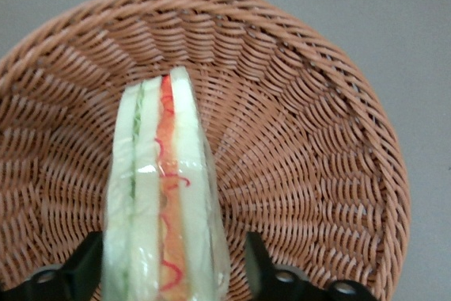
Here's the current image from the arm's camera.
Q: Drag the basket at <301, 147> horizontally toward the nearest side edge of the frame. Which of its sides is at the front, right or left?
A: right
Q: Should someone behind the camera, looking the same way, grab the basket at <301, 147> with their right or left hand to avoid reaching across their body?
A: right
